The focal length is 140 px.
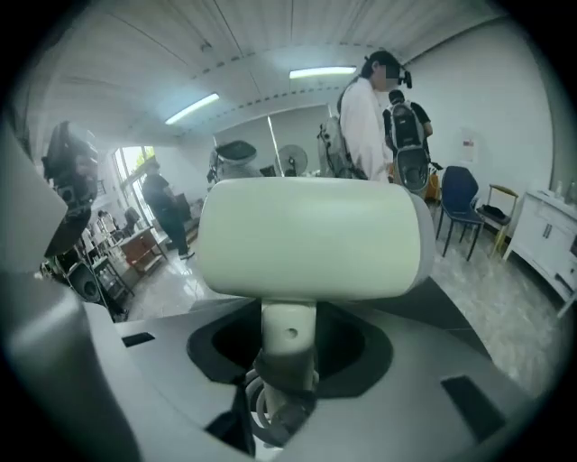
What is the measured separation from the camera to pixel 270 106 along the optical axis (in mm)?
2972

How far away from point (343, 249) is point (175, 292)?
207.1 centimetres

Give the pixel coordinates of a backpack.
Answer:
(408,124)

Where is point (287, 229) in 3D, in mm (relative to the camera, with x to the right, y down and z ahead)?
(-1, 0, 74)

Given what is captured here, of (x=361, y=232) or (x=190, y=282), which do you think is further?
(x=190, y=282)

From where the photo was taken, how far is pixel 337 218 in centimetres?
7.4

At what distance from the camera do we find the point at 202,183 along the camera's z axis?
3.68 m

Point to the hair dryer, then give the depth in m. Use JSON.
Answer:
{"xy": [311, 239], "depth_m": 0.074}

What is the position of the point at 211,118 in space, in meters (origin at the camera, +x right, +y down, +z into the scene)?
(-2.202, -3.166, 2.881)

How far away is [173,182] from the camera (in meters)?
3.50

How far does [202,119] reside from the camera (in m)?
2.73

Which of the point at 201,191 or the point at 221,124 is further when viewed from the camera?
the point at 201,191

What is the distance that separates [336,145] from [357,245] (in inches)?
29.80

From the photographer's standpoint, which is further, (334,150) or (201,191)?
(201,191)

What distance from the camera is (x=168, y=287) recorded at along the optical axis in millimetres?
1439

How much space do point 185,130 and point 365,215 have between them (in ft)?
16.78

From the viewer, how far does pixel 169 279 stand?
159.1cm

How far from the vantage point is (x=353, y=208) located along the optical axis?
7.5cm

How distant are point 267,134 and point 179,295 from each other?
4.18 metres
